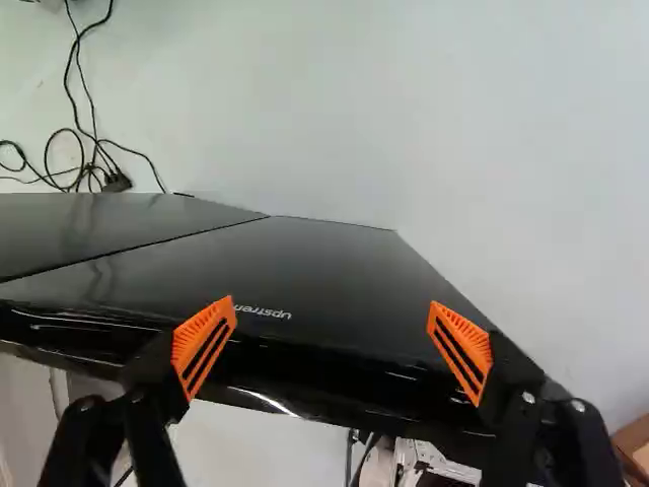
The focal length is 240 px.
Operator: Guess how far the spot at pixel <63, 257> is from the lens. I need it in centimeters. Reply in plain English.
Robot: Maybe 26.3 cm.
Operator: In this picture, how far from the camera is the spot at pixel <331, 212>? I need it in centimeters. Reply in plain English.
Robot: The depth is 92.6 cm.
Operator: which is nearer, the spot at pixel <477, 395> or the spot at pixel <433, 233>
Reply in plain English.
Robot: Looks like the spot at pixel <477, 395>.
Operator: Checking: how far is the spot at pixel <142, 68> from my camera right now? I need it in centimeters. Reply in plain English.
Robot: I'd say 87.4 cm.
